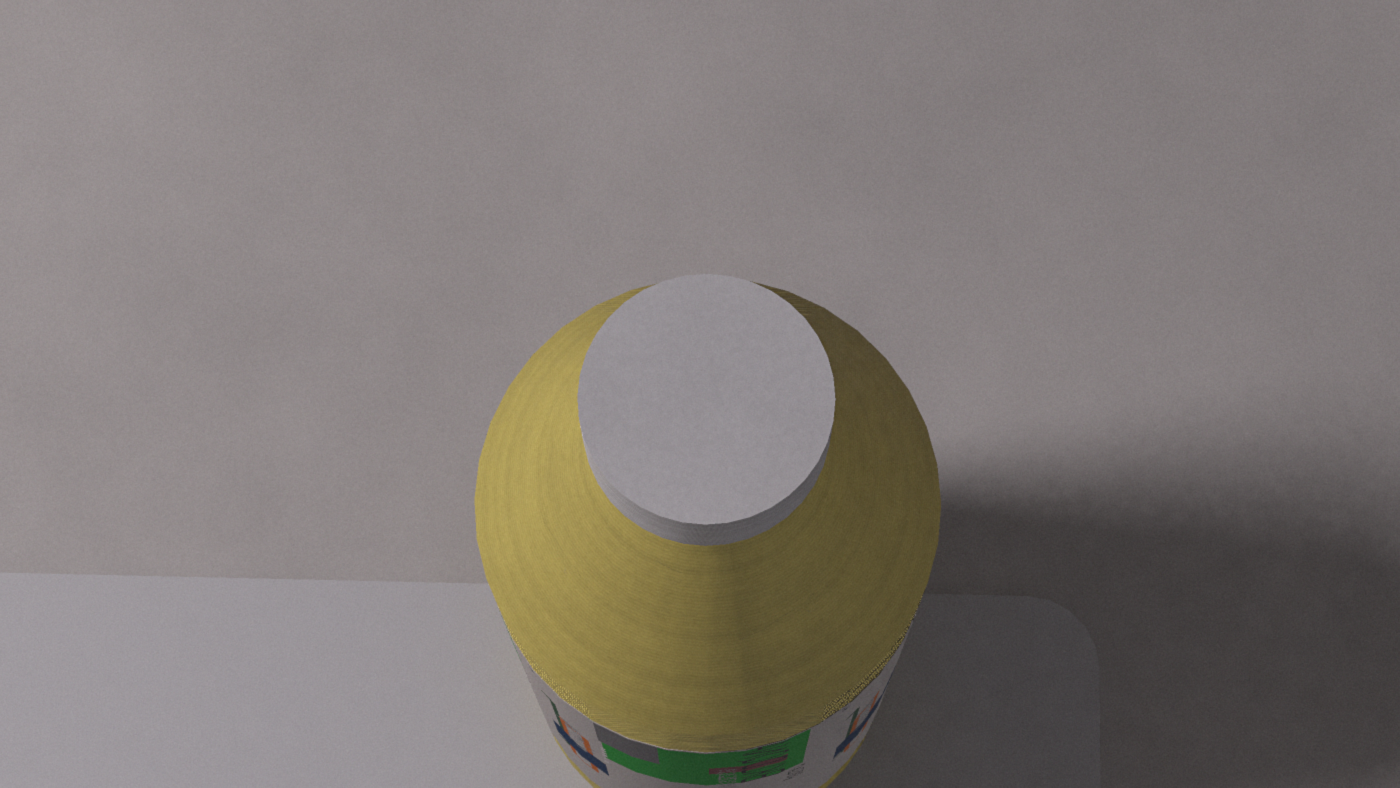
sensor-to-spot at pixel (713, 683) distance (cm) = 38.4
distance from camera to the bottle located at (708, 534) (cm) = 34.6
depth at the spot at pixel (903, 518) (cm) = 38.9
